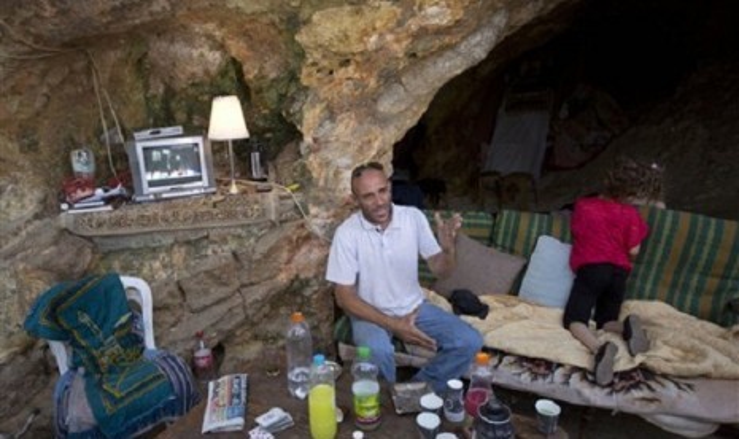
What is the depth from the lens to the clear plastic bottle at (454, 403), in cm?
198.8
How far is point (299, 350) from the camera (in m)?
2.443
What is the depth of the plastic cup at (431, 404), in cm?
196.2
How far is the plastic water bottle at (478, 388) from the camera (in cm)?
206.1
